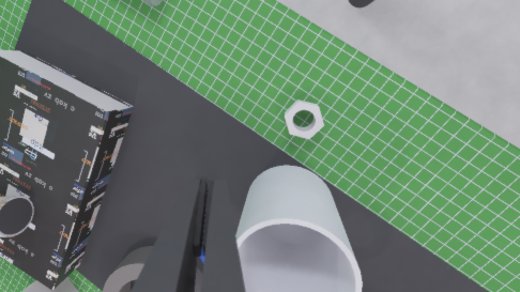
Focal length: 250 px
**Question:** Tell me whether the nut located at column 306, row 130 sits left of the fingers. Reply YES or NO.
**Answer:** NO

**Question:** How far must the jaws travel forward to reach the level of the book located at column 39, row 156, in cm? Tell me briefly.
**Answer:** The book located at column 39, row 156: 9.6 centimetres.

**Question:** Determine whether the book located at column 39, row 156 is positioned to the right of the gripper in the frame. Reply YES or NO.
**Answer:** NO

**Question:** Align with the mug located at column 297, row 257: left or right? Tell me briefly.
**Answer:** Right!

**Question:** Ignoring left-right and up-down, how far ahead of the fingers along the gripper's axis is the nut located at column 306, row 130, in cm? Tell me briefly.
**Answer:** I'd say 8.7 centimetres.

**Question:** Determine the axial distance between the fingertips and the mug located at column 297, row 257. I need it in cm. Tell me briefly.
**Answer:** 4.0 centimetres along the approach axis.

